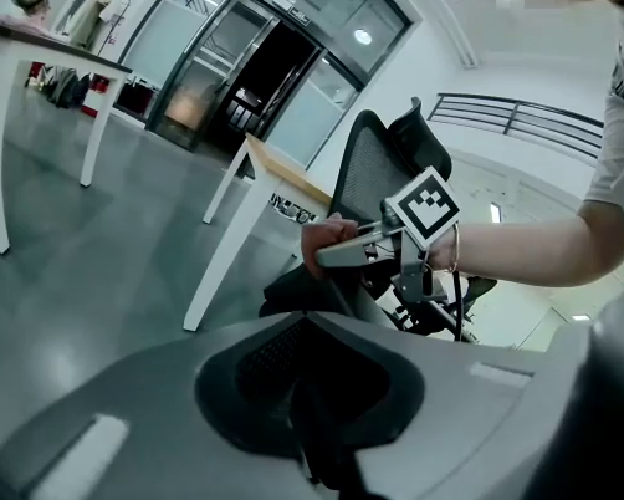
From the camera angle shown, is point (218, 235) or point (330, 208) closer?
point (330, 208)

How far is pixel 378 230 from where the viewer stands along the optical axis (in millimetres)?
229

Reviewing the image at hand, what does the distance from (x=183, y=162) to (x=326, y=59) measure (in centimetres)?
253.7

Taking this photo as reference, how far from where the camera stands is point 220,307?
0.855 metres

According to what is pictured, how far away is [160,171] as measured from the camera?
134.1 cm

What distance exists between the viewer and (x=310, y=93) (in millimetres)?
2231

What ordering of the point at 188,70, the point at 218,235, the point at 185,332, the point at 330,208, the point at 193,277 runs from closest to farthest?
1. the point at 330,208
2. the point at 185,332
3. the point at 193,277
4. the point at 218,235
5. the point at 188,70

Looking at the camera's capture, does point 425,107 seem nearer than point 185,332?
No

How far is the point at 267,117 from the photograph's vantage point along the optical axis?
2.240m

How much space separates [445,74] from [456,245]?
176.95 inches

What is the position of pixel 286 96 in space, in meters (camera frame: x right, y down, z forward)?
(-0.346, -2.158, 2.119)

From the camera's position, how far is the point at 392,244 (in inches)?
8.32

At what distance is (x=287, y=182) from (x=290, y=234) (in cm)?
178.6

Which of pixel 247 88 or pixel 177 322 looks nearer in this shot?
pixel 177 322

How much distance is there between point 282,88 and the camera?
6.857ft

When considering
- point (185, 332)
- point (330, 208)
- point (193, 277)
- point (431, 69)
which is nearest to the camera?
point (330, 208)

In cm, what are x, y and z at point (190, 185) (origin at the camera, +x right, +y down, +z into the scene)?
(-114.7, -57.9, 151.1)

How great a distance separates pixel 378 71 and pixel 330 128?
50.48 inches

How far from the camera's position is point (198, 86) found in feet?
5.460

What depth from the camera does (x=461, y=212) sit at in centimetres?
16.8

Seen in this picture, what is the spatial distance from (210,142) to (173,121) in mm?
618

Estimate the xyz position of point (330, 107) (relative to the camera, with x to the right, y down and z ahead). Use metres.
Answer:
(0.309, -2.221, 2.450)

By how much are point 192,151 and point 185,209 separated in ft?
5.373
